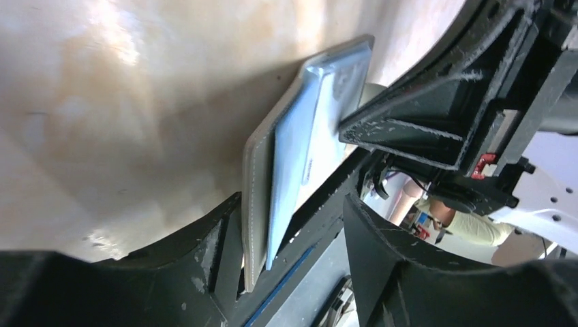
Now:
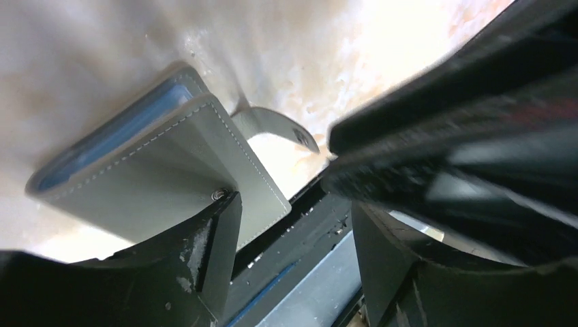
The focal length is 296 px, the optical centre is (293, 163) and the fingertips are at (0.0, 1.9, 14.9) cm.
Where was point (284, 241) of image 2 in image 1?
[314, 220]
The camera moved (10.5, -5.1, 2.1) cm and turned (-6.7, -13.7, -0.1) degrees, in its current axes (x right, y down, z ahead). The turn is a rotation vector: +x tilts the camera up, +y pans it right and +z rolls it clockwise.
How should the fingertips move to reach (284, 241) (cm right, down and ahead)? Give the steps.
In image 1: (314, 220)
Lens distortion: small
Without the rotation = (314, 220) rotated by (6.7, 13.7, 0.1) degrees = (387, 186)
Parallax in x = 387 − 284 = 103 px
Pixels from centre = 387 − 293 = 94 px
Depth = (focal length × move right − pixels from centre × move ahead) / parallax = (296 × 10.5 − 94 × 2.1) / 103 = (3108 − 197.4) / 103 = 2910.6 / 103 = 28.3 cm
Right of the camera = (x − centre x) × depth / focal length = (284 − 293) × 28.3 / 296 = -0.9 cm
Down from the camera = (y − centre y) × depth / focal length = (241 − 163) × 28.3 / 296 = 7.5 cm
Offset = (right, down, depth) − fingertips = (-0.9, 7.5, 28.3) − (0.0, 1.9, 14.9) = (-0.9, 5.6, 13.4) cm
Is that point where the fingertips would close? no
